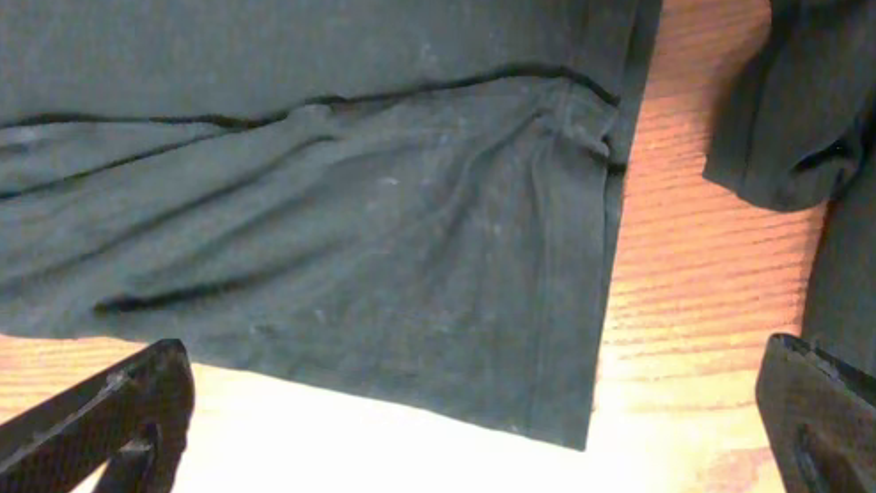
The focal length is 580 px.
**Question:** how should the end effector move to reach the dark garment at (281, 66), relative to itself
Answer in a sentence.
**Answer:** You'd move 89 millimetres to the left, 5 millimetres up and 191 millimetres forward.

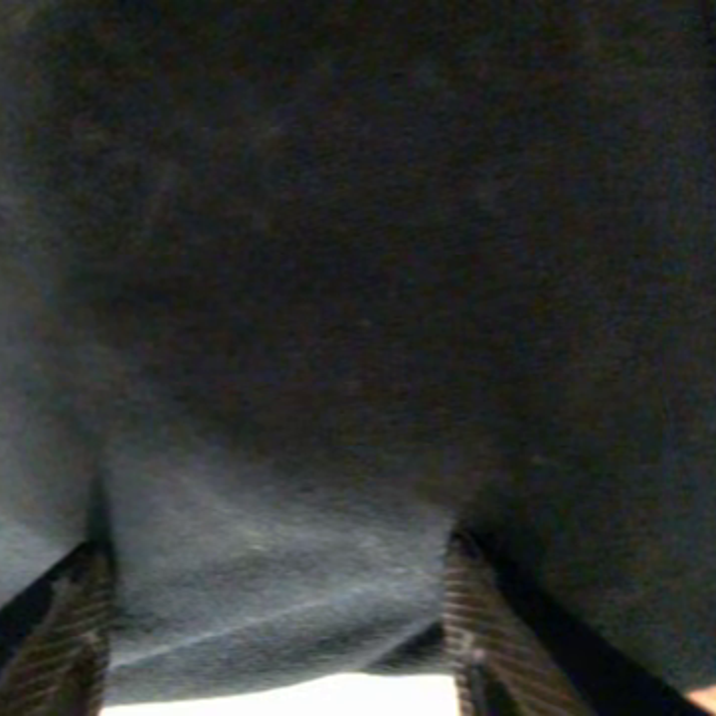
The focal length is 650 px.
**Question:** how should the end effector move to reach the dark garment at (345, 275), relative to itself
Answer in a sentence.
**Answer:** You'd move 10 millimetres to the right, 44 millimetres up and 13 millimetres forward.

